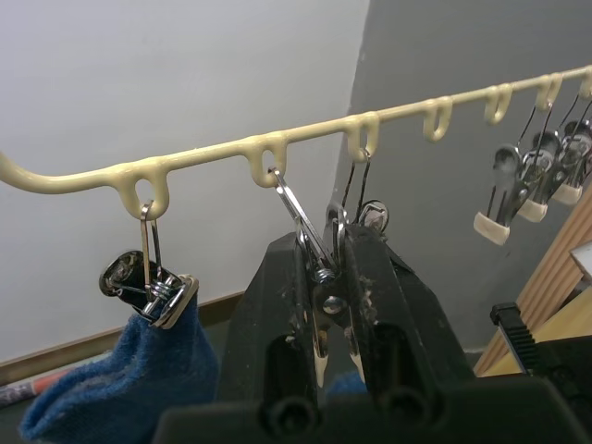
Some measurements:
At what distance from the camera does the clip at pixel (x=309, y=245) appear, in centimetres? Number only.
9.8
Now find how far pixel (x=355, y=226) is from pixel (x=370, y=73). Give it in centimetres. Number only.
87.4
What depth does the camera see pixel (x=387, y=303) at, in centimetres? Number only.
6.9
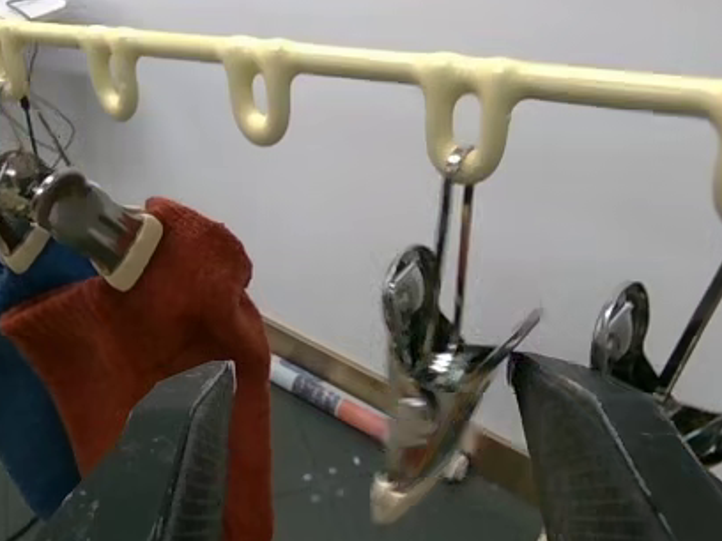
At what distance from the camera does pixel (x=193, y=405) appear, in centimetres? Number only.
8.0
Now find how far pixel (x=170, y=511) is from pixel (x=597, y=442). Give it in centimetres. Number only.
4.7
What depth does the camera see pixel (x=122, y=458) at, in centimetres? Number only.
7.1
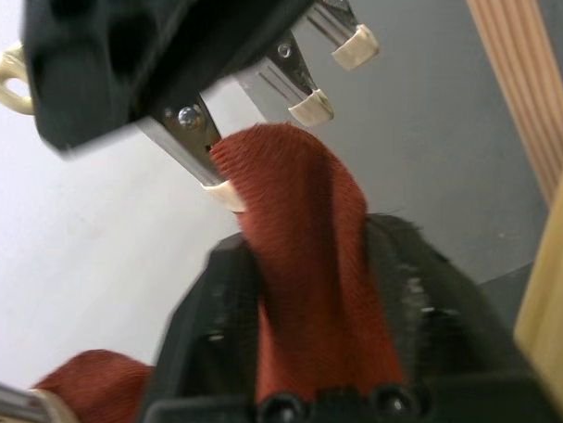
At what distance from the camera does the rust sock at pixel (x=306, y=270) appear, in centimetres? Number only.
9.3
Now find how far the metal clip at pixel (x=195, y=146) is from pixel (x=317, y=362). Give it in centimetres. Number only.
6.2
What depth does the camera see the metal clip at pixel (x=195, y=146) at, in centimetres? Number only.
8.7
